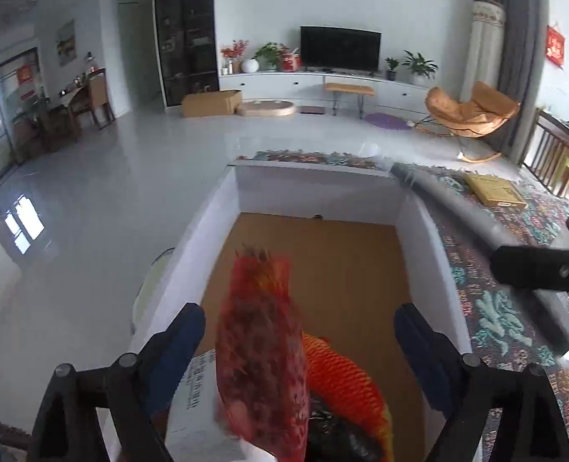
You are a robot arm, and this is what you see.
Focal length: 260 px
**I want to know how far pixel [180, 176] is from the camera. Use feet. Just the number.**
5.9

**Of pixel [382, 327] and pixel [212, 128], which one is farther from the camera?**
pixel [212, 128]

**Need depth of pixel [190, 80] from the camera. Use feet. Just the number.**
8.7

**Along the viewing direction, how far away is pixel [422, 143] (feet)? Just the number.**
6.6

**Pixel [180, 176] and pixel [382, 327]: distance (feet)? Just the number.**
6.0

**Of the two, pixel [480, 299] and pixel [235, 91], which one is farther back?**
pixel [235, 91]

